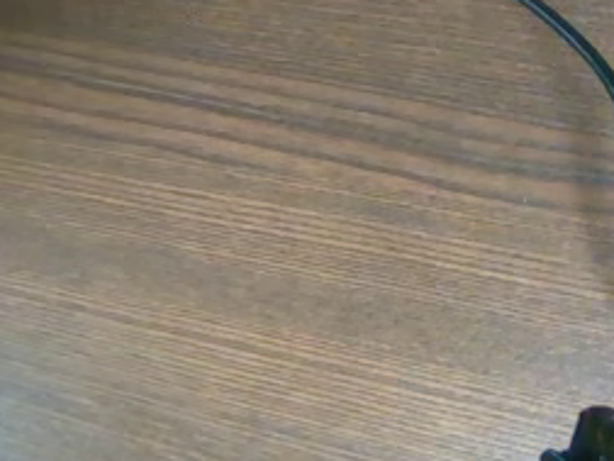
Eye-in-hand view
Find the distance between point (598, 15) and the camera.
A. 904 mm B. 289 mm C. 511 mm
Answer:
B
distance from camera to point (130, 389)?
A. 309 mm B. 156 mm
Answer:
A
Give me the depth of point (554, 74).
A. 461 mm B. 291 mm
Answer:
B
